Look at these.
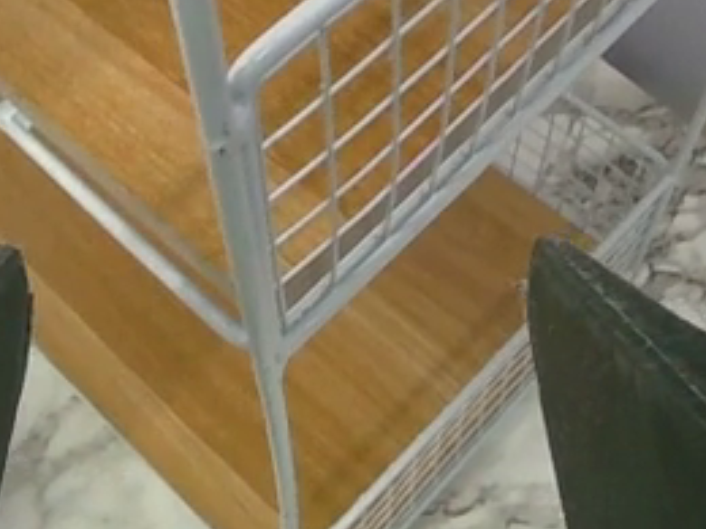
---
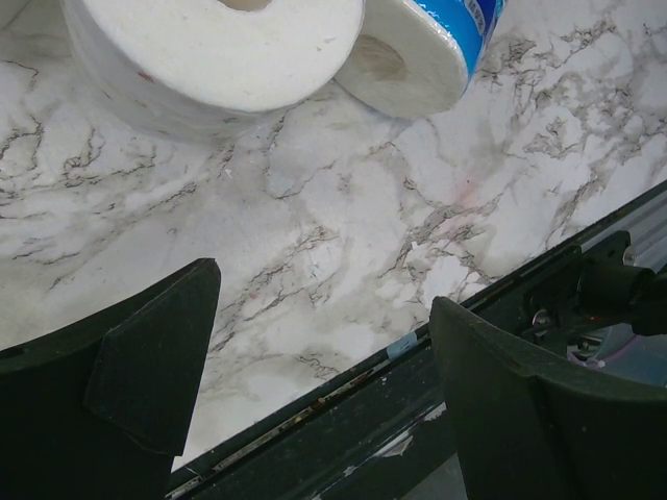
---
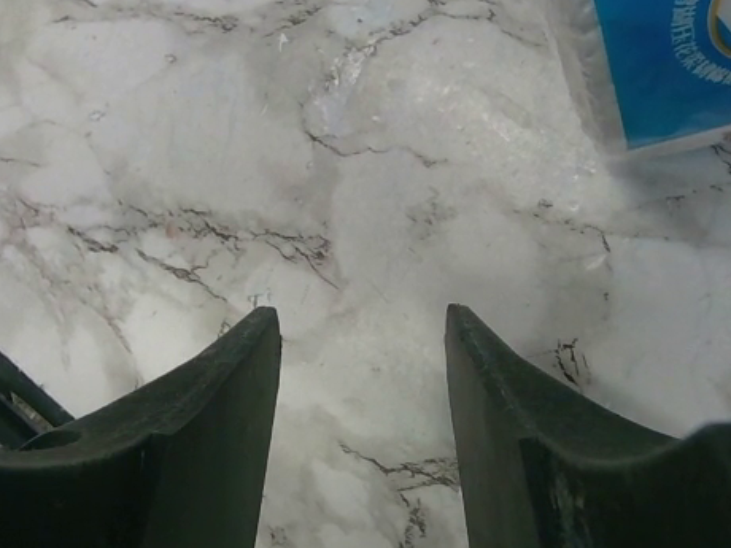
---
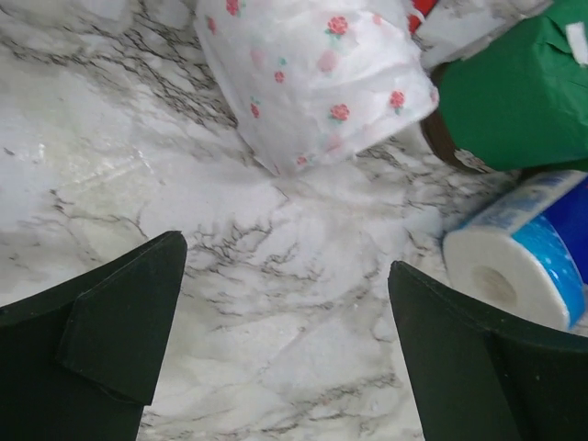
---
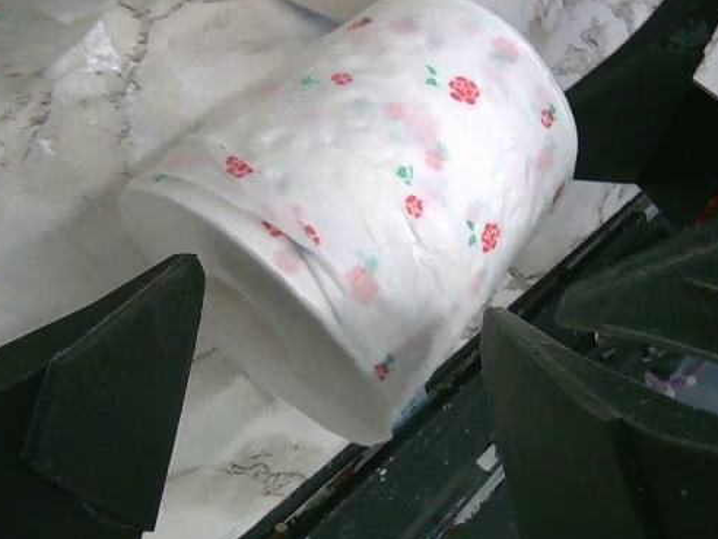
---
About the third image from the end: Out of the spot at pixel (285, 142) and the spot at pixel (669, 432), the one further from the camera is the spot at pixel (285, 142).
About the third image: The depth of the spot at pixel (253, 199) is 23 centimetres.
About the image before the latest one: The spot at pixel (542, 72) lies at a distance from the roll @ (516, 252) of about 12 centimetres.
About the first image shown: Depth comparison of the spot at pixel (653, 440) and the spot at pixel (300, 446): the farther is the spot at pixel (300, 446).
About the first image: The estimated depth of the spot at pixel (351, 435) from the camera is 41 centimetres.
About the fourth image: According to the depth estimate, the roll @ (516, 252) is 26 centimetres from the camera.
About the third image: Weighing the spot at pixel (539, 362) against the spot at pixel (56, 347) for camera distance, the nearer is the spot at pixel (539, 362).
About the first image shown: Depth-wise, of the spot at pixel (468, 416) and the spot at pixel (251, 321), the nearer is the spot at pixel (251, 321).
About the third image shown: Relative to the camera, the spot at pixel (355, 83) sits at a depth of 21 centimetres.
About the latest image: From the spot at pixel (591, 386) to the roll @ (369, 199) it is 7 centimetres.
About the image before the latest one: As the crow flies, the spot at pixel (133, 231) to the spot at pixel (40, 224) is 5 centimetres.
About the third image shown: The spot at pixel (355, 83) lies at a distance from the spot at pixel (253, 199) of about 6 centimetres.
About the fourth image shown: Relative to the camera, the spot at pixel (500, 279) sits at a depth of 28 centimetres.
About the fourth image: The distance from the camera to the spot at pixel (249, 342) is 28 centimetres.
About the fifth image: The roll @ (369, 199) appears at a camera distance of 14 centimetres.
